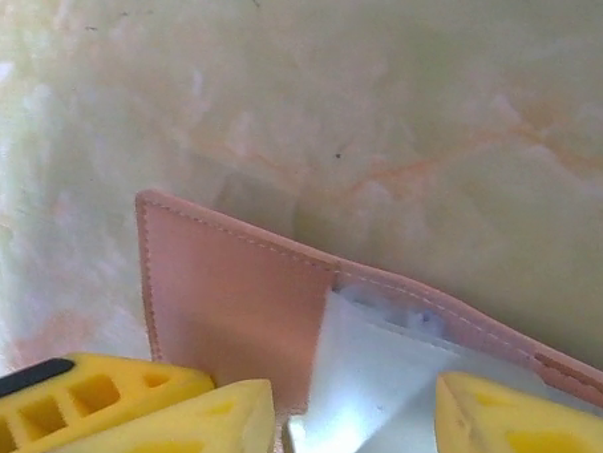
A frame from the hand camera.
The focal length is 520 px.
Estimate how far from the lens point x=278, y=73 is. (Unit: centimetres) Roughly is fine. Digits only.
12
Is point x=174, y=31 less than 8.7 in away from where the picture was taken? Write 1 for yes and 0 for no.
1
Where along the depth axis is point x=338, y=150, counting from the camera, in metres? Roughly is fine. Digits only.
0.12
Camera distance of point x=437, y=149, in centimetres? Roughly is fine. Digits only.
10
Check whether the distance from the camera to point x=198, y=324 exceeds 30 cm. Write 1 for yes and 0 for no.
0
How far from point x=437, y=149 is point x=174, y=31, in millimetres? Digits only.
82
